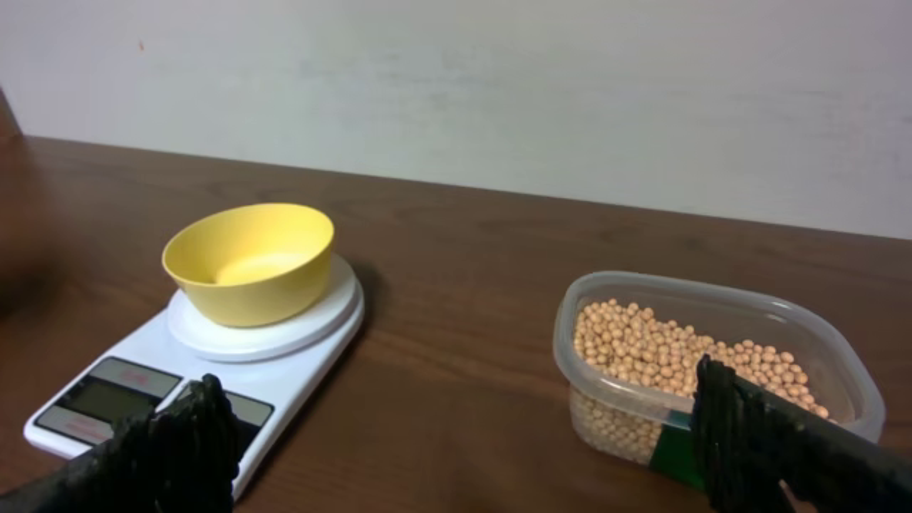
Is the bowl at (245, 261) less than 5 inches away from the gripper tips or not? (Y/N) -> N
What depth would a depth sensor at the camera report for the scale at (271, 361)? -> 12.5 inches
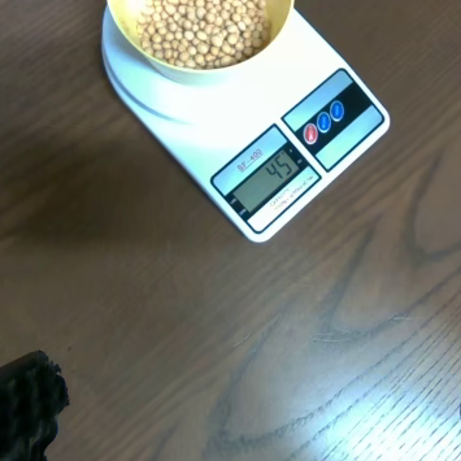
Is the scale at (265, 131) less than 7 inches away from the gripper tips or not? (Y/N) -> N
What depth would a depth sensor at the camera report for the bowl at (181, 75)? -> 10.7 inches
